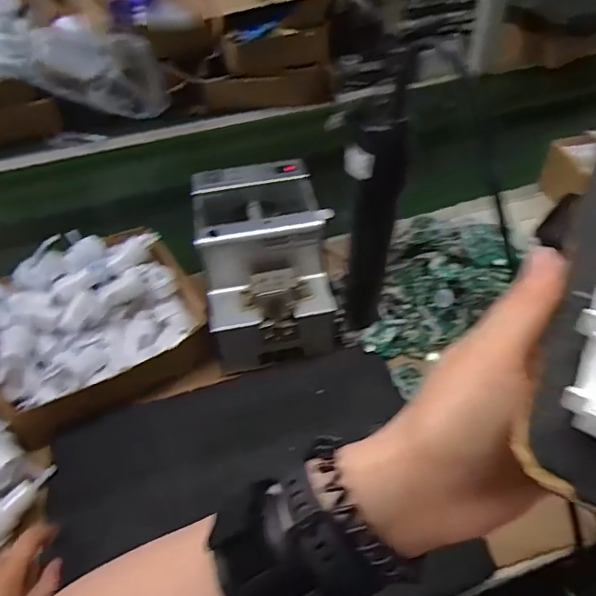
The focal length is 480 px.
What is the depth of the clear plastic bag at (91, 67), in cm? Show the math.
Edge pixels: (33, 64), (165, 79)
True size ≈ 24.2 cm
Size in pixels = sqrt((165 - 33)^2 + (79 - 64)^2) = 133 px
Distance = focal length * true size / size in pixels = 480 * 24.2 / 133 = 87.3 cm
